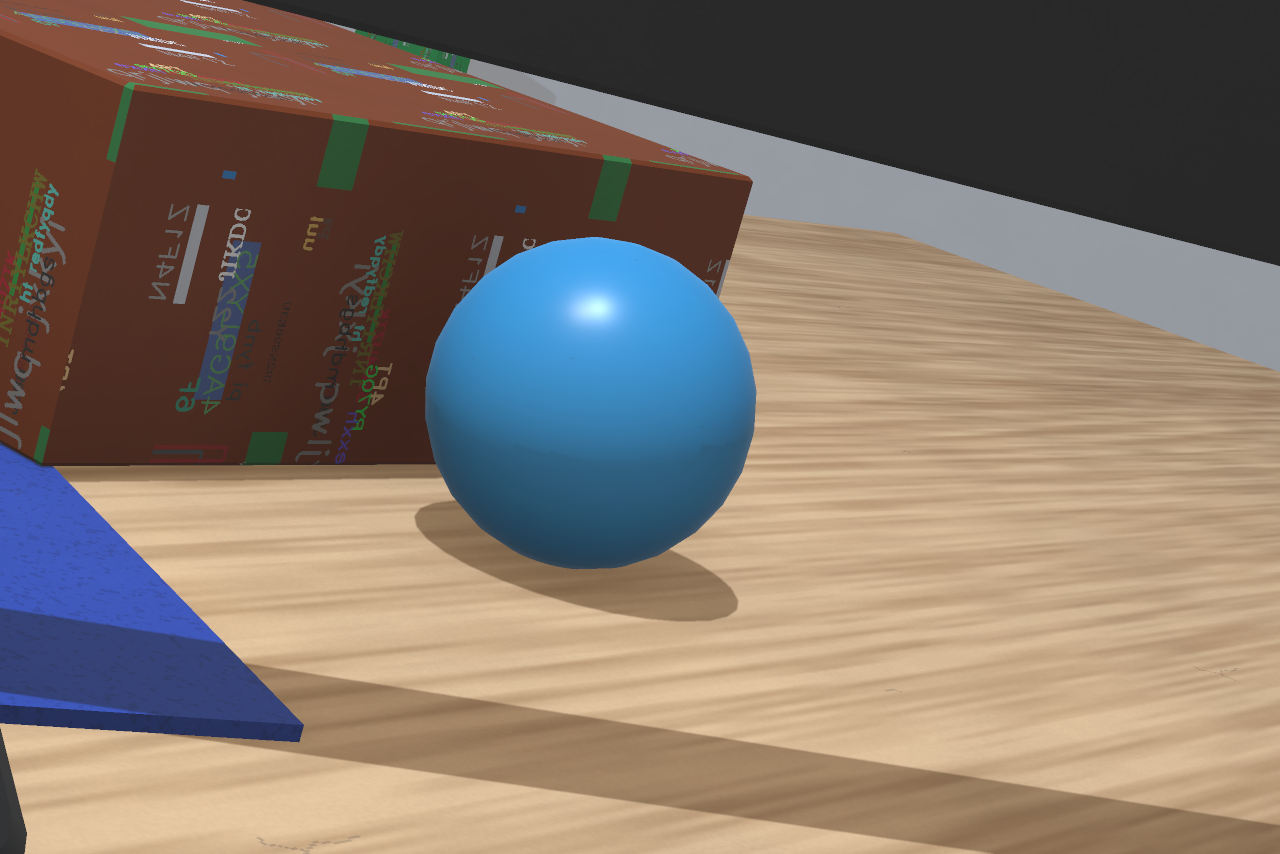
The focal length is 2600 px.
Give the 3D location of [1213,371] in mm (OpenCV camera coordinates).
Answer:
(218, -21, 989)

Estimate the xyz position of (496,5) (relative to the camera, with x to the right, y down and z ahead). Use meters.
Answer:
(-0.017, -0.049, 0.305)

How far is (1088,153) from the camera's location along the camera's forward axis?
0.336 metres

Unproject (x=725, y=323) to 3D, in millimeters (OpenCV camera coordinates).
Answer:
(14, -17, 436)

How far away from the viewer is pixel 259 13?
22.65 inches

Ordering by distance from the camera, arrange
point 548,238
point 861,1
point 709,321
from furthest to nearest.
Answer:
point 548,238 > point 709,321 > point 861,1

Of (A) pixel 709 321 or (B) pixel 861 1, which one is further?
(A) pixel 709 321

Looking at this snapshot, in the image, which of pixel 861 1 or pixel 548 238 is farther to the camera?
pixel 548 238

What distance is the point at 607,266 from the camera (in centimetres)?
43.0

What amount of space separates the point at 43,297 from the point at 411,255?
0.241 ft

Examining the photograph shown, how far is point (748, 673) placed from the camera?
419mm

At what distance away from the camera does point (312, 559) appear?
0.412 meters

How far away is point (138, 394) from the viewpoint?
0.420 m

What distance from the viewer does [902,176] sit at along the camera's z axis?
3.400m

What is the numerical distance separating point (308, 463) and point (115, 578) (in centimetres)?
9.3

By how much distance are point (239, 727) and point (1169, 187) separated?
0.455ft

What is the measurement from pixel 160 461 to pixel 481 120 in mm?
100

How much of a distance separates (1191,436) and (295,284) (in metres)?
0.436

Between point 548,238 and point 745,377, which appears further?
point 548,238

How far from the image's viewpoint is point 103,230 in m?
0.403

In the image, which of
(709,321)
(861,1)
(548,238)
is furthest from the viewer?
(548,238)

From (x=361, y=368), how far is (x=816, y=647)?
9.4cm

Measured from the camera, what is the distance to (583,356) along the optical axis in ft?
1.376
